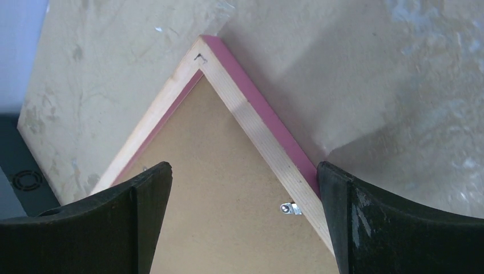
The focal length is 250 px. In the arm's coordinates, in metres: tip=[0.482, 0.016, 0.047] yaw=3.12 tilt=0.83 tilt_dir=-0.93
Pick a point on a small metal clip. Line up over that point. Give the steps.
Small metal clip: pixel (289, 208)
Going straight down, the gripper lands at: (265, 154)
Error right in the image ≈ 0.019 m
Error up in the image ≈ -0.037 m
Image right, in the arm's axes = (cos(yaw), sin(yaw)) = (cos(3.12), sin(3.12)) = (-1.000, 0.022)
Image up, in the arm's axes = (-sin(yaw), cos(yaw)) = (-0.022, -1.000)
Move = error right × image right + error up × image up = 0.019 × (-1.000, 0.022) + (-0.037) × (-0.022, -1.000) = (-0.018, 0.037) m
Goal = tip + move = (0.482, 0.016) + (-0.018, 0.037) = (0.464, 0.053) m
Distance to move = √((-0.018)² + 0.037²) = 0.041 m
Lined up before the move (within 0.02 m)? 0.041 ≥ 0.02, so no
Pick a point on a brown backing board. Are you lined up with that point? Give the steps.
Brown backing board: pixel (229, 234)
Going straight down, the gripper lands at: (265, 154)
Error right in the image ≈ -0.034 m
Error up in the image ≈ -0.078 m
Image right, in the arm's axes = (cos(yaw), sin(yaw)) = (cos(3.12), sin(3.12)) = (-1.000, 0.022)
Image up, in the arm's axes = (-sin(yaw), cos(yaw)) = (-0.022, -1.000)
Move = error right × image right + error up × image up = -0.034 × (-1.000, 0.022) + (-0.078) × (-0.022, -1.000) = (0.036, 0.077) m
Goal = tip + move = (0.482, 0.016) + (0.036, 0.077) = (0.518, 0.093) m
Distance to move = √(0.036² + 0.077²) = 0.085 m
Lined up (within 0.02 m)? 0.085 ≥ 0.02, so no
